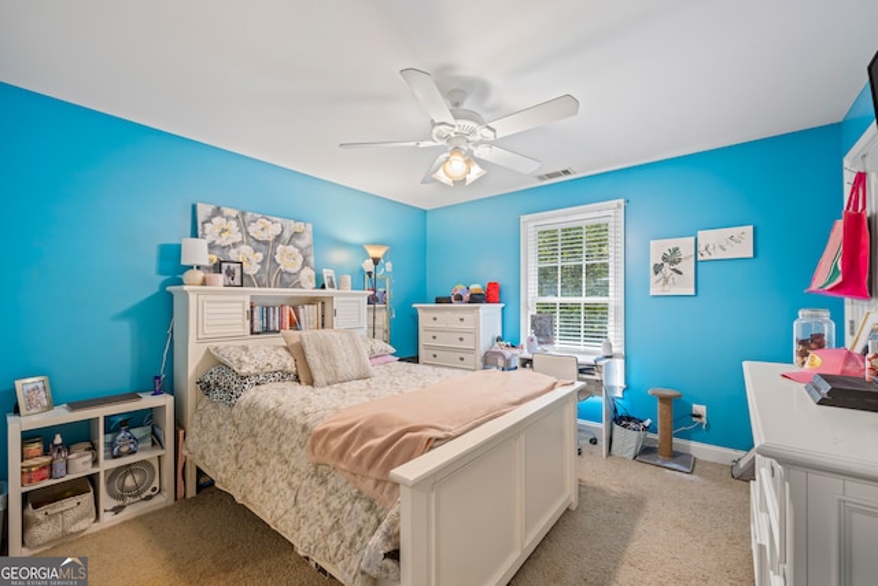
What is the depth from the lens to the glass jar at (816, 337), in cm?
181.2
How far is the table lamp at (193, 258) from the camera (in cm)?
261.1
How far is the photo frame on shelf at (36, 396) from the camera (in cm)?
209.2
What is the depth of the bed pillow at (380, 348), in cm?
330.3
